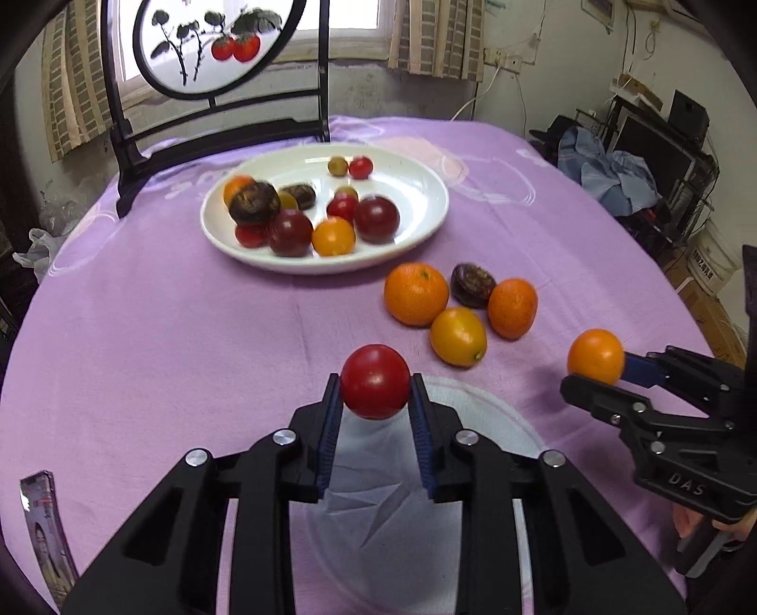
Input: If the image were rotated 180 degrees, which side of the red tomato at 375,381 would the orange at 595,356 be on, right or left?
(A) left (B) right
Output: A
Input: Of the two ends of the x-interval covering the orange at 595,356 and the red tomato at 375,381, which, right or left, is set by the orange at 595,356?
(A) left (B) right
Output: B
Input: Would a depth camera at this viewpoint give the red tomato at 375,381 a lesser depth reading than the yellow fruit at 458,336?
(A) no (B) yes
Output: B
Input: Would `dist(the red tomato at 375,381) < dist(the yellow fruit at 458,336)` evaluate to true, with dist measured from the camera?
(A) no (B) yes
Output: B
